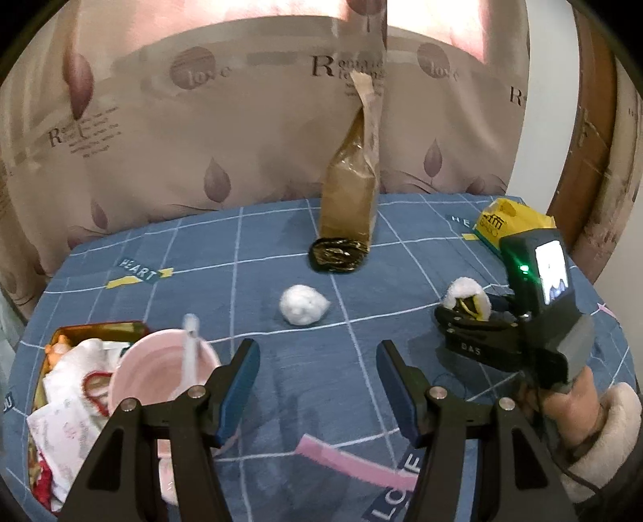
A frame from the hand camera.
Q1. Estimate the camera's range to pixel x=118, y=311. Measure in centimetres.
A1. 26.1cm

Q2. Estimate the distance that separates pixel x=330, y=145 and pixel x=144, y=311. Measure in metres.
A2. 0.402m

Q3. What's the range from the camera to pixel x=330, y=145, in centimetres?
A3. 39.9cm

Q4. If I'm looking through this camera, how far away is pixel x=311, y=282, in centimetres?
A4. 30.3cm

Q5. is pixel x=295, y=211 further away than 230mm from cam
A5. Yes

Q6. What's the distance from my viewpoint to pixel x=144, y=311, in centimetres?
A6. 26.5cm

